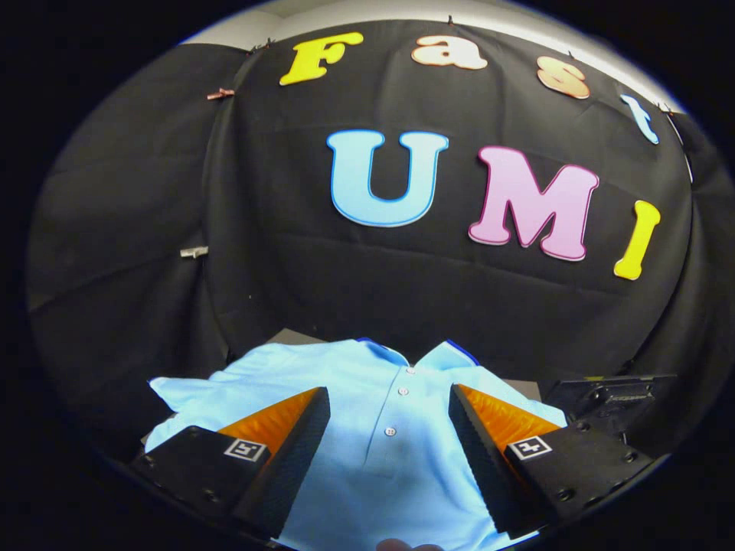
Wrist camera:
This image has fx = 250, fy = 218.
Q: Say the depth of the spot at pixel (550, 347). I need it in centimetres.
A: 63.2 centimetres.
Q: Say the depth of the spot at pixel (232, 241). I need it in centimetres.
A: 76.5 centimetres.
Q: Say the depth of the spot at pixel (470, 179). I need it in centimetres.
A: 56.3 centimetres.
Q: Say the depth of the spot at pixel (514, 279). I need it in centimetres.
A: 61.4 centimetres.
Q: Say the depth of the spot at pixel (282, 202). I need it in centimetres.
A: 69.9 centimetres.
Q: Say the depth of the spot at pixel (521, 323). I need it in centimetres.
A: 64.3 centimetres.
